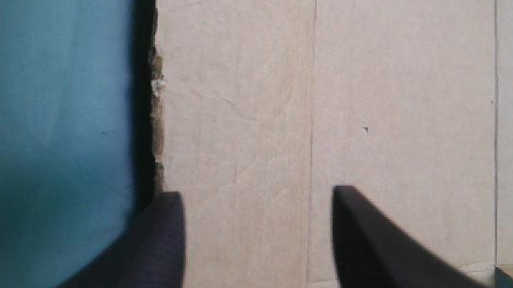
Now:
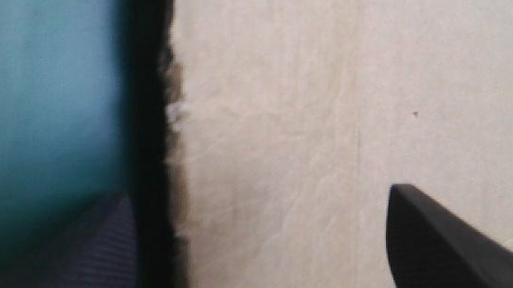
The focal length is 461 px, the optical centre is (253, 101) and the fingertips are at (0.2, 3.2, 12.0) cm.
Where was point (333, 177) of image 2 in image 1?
[284, 159]
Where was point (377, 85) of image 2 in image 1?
[328, 101]
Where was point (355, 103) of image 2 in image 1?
[307, 110]
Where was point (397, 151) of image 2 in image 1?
[349, 155]
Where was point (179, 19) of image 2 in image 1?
[160, 31]
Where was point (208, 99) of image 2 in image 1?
[180, 82]
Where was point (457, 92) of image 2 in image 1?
[409, 118]
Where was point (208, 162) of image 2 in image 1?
[179, 120]
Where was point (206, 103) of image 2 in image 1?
[178, 84]
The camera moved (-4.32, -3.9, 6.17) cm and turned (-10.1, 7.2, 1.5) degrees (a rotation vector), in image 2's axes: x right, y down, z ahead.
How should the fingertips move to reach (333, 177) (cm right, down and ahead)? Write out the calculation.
Same point in image 1: (284, 159)
Lens distortion: small
Without the rotation = (284, 159) rotated by (10.1, -7.2, -1.5) degrees = (226, 77)
Parallax in x = 226 − 333 = -107 px
Pixels from centre = 226 − 253 = -27 px
Depth = (focal length × move right − pixels from centre × move ahead) / parallax = (461 × (-4.32) − (-27) × 6.17) / (-107) = (-1991.52 − (-166.59)) / (-107) = -1824.93 / (-107) = 17.1 cm
Right of the camera = (x − centre x) × depth / focal length = (333 − 253) × 17.1 / 461 = 3.0 cm
Down from the camera = (y − centre y) × depth / focal length = (177 − 101) × 17.1 / 461 = 2.8 cm
Offset = (right, down, depth) − fingertips = (3.0, 2.8, 17.1) − (0.2, 3.2, 12.0) = (2.8, -0.4, 5.1) cm
If I closed now, would that point be between the fingertips? no
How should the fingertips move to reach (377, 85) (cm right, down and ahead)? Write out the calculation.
Same point in image 1: (328, 101)
Lens distortion: small
Without the rotation = (328, 101) rotated by (10.1, -7.2, -1.5) degrees = (269, 18)
Parallax in x = 269 − 377 = -108 px
Pixels from centre = 269 − 253 = 16 px
Depth = (focal length × move right − pixels from centre × move ahead) / parallax = (461 × (-4.32) − 16 × 6.17) / (-108) = (-1991.52 − 98.72) / (-108) = -2090.24 / (-108) = 19.4 cm
Right of the camera = (x − centre x) × depth / focal length = (377 − 253) × 19.4 / 461 = 5.2 cm
Down from the camera = (y − centre y) × depth / focal length = (85 − 101) × 19.4 / 461 = -0.7 cm
Offset = (right, down, depth) − fingertips = (5.2, -0.7, 19.4) − (0.2, 3.2, 12.0) = (5.0, -3.9, 7.4) cm
If I closed now, would that point be between the fingertips? no
